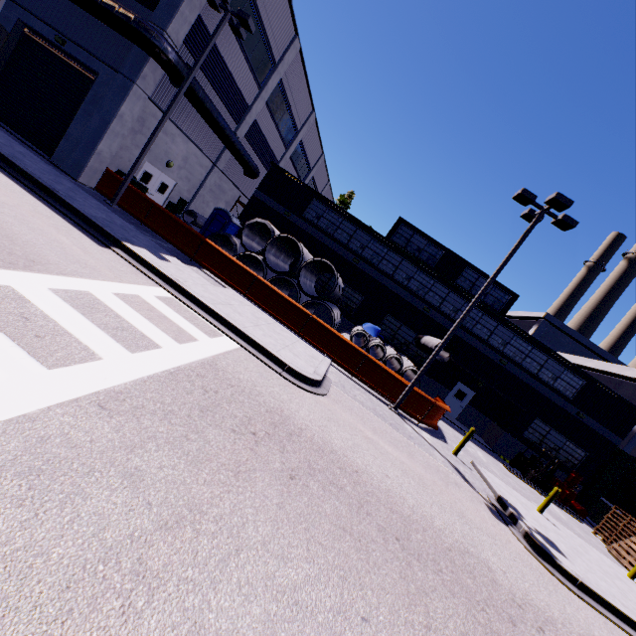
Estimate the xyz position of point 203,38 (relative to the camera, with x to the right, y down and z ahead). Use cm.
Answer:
(-565, -1377, 1566)

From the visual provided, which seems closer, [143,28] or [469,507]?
[469,507]

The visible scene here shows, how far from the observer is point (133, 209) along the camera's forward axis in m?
15.0

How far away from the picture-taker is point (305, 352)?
39.3ft

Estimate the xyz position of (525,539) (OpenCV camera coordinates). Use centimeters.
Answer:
(597, 637, 916)

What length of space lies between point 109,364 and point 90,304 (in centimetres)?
185

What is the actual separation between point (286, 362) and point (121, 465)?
6011mm

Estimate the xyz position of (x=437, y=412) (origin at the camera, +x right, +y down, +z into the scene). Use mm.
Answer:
(5634, 4465, 14961)

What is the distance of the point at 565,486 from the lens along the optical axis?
20.4 m

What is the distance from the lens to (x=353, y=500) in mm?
5422

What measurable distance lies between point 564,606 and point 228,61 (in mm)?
25526

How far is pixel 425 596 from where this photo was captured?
14.4ft

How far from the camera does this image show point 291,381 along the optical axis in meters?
8.74

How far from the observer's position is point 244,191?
2764 cm

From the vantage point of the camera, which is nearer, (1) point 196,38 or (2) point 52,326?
(2) point 52,326

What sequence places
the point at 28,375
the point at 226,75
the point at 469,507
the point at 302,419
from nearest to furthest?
the point at 28,375, the point at 302,419, the point at 469,507, the point at 226,75

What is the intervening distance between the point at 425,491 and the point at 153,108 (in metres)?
19.8

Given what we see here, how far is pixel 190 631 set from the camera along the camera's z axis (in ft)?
7.83

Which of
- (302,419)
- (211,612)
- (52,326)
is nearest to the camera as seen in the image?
(211,612)

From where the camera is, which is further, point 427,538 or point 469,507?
point 469,507

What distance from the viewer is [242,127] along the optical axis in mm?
21938

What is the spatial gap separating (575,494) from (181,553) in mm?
25643

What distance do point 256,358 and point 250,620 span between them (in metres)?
6.35
